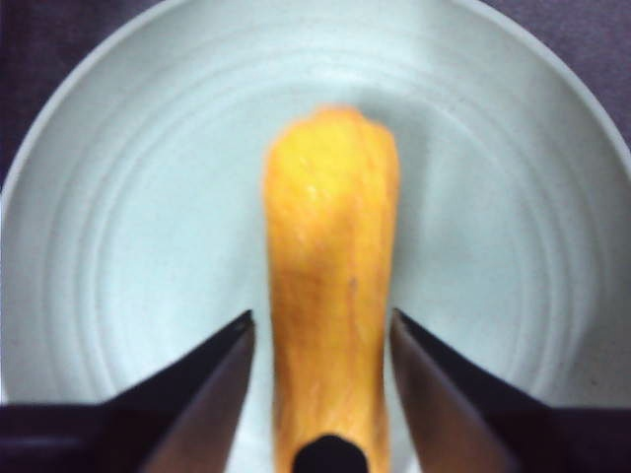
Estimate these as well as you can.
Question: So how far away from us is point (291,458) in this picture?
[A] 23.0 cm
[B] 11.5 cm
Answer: B

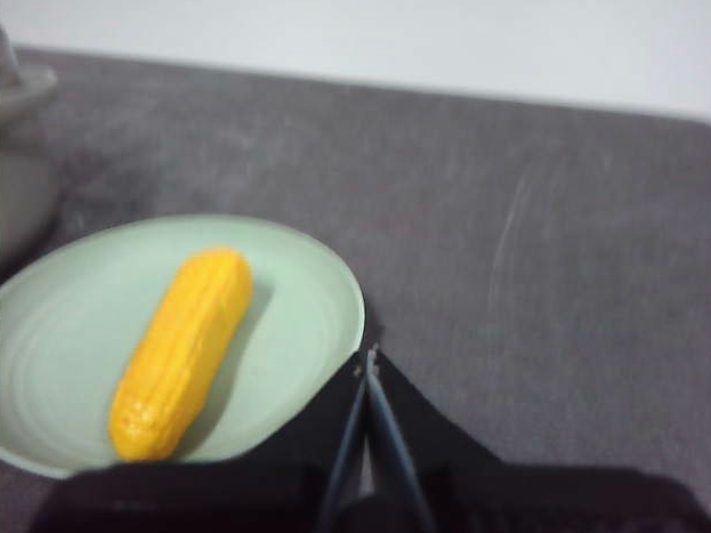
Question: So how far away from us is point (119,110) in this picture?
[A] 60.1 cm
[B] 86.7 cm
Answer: A

